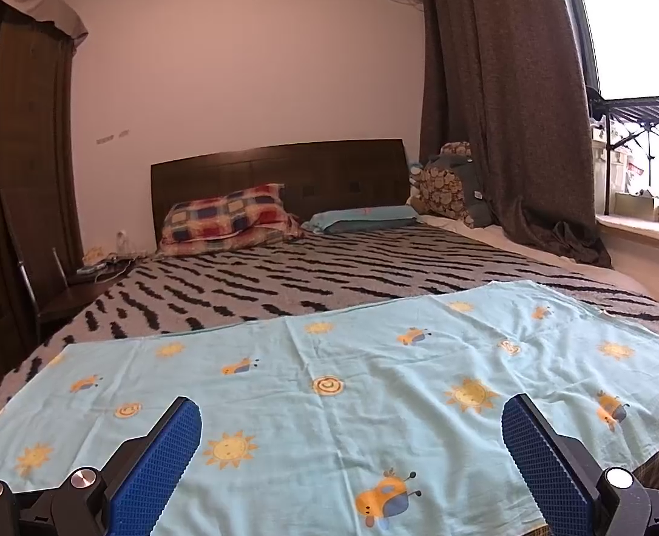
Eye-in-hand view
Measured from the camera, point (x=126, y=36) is 1.74m away.
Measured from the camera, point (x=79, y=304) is 1.32m away.
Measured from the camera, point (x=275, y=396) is 0.47m away.
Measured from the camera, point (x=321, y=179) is 2.08m away.
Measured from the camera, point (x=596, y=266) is 1.06m away.
